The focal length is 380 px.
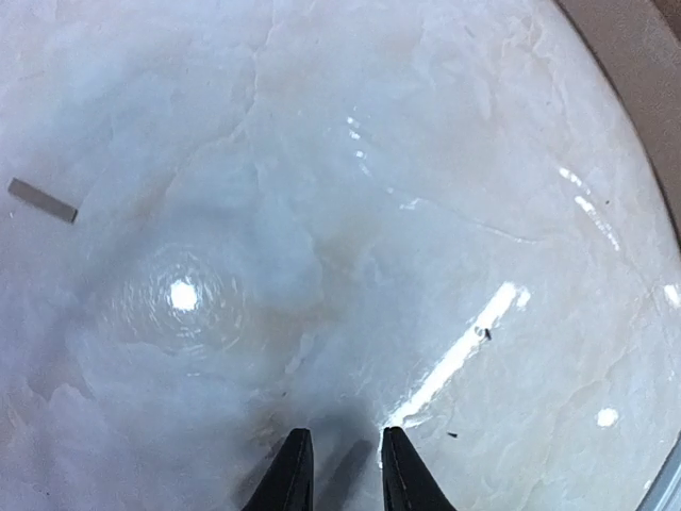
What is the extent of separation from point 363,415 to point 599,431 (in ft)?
0.350

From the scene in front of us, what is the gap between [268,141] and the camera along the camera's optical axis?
10.9cm

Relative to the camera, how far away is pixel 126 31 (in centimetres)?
10.4

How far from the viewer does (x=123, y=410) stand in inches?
3.50

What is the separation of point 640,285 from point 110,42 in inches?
9.47

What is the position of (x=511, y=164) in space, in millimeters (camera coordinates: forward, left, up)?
(126, -62, 34)

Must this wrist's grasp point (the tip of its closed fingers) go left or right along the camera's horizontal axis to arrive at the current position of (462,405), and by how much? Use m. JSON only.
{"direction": "right", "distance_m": 0.037}

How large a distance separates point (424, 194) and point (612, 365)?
4.32 inches

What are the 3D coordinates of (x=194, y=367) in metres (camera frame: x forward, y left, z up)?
(0.095, 0.041, -0.031)

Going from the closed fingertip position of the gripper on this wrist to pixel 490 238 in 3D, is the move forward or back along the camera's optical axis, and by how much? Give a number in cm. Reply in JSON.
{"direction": "forward", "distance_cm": 2.5}

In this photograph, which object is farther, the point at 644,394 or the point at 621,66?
the point at 621,66

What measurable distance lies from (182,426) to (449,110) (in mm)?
134

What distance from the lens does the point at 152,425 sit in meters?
0.090

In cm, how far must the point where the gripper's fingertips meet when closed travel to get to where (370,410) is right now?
1.3

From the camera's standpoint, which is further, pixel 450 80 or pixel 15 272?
pixel 450 80

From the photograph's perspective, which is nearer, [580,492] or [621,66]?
[580,492]

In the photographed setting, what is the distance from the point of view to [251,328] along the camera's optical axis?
0.329ft

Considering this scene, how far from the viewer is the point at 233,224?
103 millimetres

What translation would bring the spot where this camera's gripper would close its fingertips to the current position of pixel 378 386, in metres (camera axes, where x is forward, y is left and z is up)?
(0.011, -0.009, 0.013)

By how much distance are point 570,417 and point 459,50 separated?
0.495ft

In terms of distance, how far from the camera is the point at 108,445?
8.6cm

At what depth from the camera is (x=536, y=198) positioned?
126 millimetres

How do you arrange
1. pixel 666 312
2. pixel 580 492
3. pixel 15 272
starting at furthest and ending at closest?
pixel 666 312 > pixel 580 492 > pixel 15 272

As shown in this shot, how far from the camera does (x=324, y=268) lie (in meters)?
0.107

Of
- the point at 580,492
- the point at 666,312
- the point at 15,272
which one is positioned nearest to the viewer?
the point at 15,272

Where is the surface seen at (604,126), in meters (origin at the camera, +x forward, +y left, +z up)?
(0.143, -0.128, 0.063)

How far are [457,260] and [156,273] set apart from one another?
9.0 centimetres
